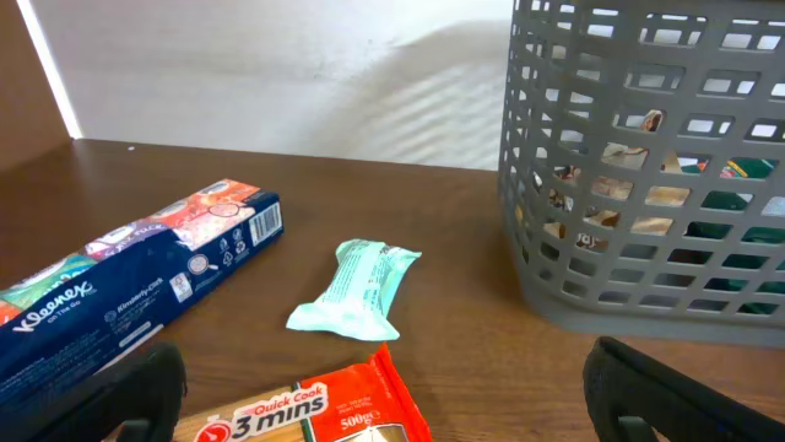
1. Given the gripper's current pointing direction, how far ahead of the fingertips is the pale teal bar wrapper?
[A] 2.2 inches [B] 7.3 inches [C] 4.0 inches
[B]
2. if the hand moves 3.2 inches straight ahead, does it still fall short of the blue Kleenex pack
[A] Yes [B] No
[A]
3. How far should you strafe to line up with the blue Kleenex pack?
[A] left: 7.5 inches [B] right: 7.5 inches
[A]
